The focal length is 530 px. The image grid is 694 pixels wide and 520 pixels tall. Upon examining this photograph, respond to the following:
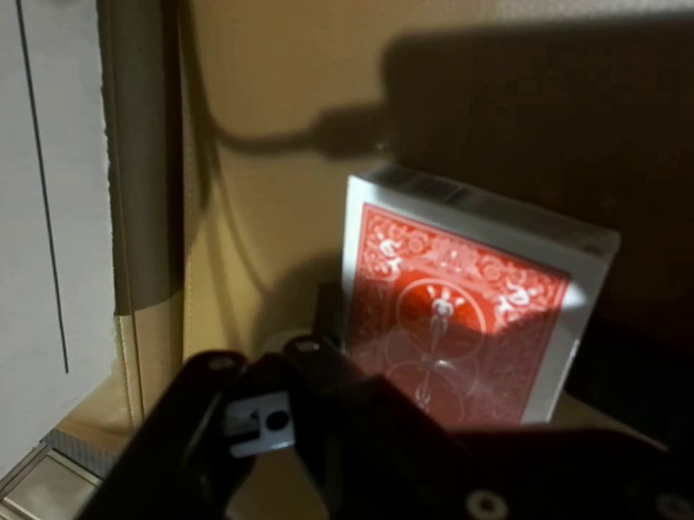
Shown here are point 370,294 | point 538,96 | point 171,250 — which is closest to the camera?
point 538,96

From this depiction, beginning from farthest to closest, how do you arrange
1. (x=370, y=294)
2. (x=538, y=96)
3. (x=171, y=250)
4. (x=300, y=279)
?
(x=171, y=250) → (x=300, y=279) → (x=370, y=294) → (x=538, y=96)

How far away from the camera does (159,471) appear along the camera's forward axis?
0.276 ft

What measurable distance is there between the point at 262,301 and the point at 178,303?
0.273ft

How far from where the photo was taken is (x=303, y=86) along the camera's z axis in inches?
6.53

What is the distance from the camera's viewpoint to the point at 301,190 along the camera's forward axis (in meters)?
0.188

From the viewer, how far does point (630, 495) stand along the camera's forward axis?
0.076m

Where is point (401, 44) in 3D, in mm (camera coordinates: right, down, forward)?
(15, -58, 143)

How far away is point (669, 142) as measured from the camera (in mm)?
121

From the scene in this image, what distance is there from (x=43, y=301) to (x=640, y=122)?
209 mm

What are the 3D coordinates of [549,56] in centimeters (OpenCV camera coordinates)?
(4.8, -4.9, 12.6)

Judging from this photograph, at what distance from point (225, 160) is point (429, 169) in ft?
0.275

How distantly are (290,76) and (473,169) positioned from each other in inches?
2.54

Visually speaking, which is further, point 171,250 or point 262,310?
point 171,250

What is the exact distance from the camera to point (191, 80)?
191 millimetres

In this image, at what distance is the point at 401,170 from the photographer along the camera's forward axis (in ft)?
0.504

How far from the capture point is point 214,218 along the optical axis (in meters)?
0.224

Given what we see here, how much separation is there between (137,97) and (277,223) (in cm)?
7.5

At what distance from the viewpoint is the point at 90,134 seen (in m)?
0.204

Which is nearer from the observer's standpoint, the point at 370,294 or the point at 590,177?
the point at 590,177

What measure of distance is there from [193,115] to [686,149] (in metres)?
0.159

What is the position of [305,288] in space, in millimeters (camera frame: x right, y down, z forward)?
(-17, 12, 214)

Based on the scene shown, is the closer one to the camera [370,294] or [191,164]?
[370,294]
